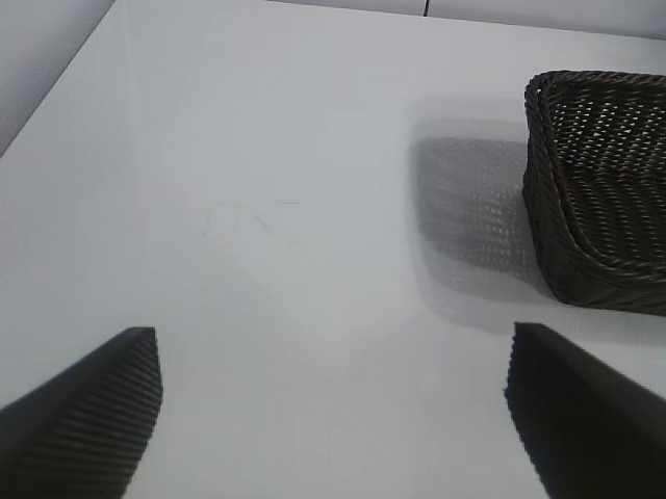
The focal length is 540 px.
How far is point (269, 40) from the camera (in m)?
0.613
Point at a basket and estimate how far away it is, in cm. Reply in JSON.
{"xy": [595, 174], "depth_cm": 49.5}
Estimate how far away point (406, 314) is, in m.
0.402
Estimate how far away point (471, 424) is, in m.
0.353
